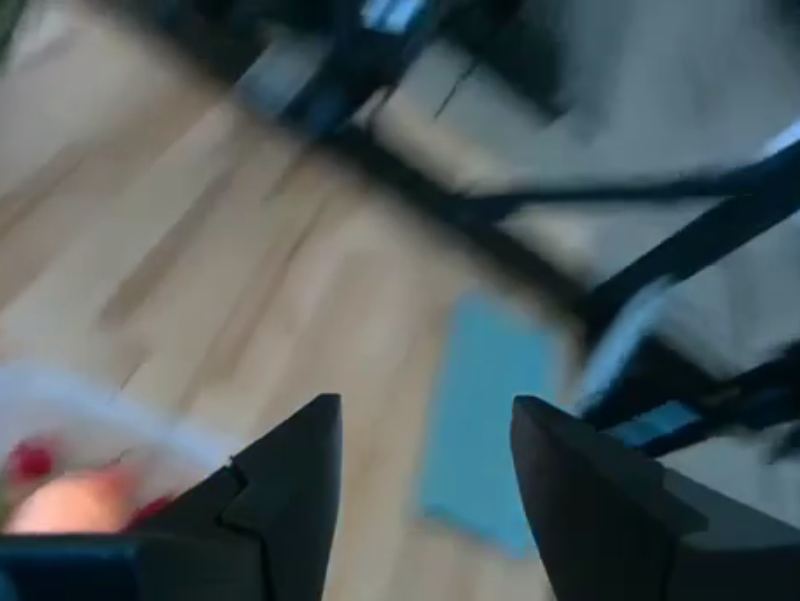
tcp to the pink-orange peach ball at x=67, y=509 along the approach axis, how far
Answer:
14 cm
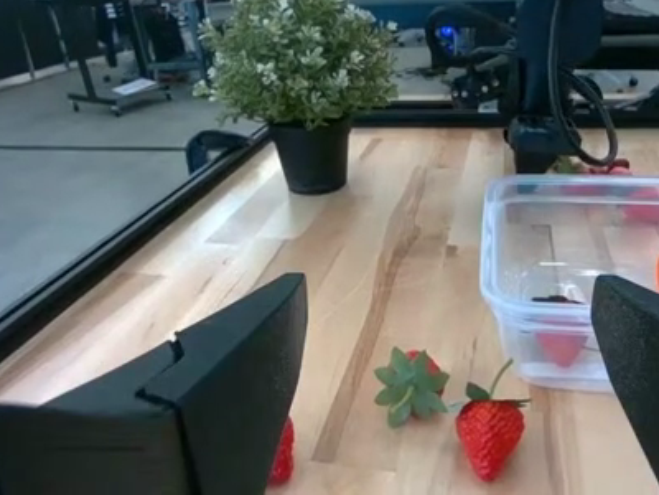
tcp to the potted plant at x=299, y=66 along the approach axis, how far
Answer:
38 cm
